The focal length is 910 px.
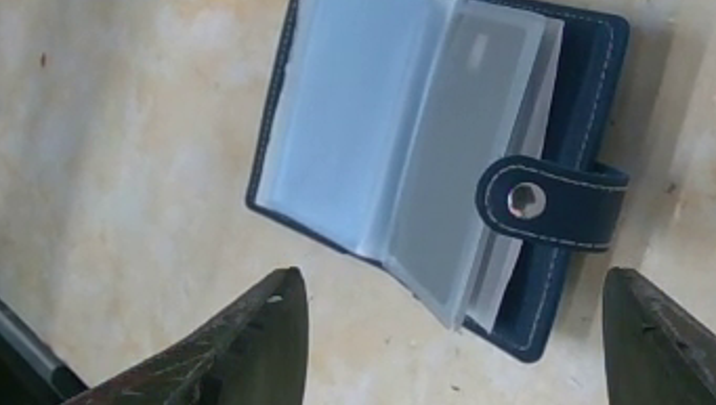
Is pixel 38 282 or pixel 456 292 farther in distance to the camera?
pixel 38 282

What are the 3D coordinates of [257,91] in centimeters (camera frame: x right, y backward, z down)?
(-4.0, -38.3, -4.6)

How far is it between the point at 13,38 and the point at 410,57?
11.73 inches

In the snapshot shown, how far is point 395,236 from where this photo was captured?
31.1 centimetres

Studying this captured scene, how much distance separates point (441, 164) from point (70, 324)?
26.0 centimetres

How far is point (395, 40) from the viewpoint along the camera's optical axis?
31.5 centimetres

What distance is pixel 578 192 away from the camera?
0.24 m

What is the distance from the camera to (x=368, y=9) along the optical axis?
32.5 cm

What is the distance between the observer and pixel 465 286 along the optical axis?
27.4 cm

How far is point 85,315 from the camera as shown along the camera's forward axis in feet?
1.54

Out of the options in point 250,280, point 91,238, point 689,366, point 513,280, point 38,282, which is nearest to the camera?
point 689,366

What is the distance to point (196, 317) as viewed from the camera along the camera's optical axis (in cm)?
40.8

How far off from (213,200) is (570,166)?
0.19 m

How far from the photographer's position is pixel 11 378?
491mm

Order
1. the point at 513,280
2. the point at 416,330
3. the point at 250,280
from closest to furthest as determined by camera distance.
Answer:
the point at 513,280
the point at 416,330
the point at 250,280

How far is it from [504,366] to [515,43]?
4.17 inches

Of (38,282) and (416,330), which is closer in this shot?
(416,330)

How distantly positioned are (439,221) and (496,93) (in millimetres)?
45

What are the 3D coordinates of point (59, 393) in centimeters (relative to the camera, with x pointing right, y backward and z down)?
(-14.5, -47.8, 9.4)

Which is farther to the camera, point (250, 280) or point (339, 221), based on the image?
point (250, 280)

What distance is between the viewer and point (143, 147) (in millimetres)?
437

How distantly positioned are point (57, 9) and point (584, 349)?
1.129 ft

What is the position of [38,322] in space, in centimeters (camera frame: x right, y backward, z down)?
(-16.2, -49.6, 6.1)
